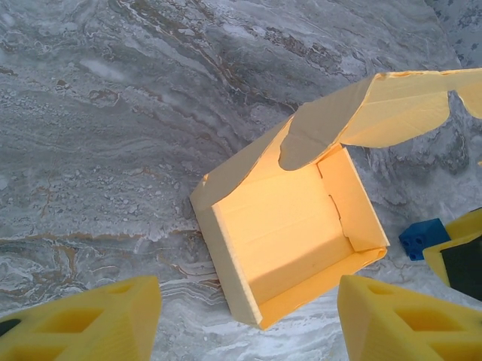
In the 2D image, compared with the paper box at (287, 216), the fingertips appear lower.
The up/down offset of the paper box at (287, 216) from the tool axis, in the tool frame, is 3.0 inches down.
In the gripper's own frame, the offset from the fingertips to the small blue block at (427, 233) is 7.8 inches right, 4.7 inches down and 7.9 inches forward.
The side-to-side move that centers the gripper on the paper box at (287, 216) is 1.4 inches right.
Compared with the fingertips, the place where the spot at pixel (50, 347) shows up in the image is lower.
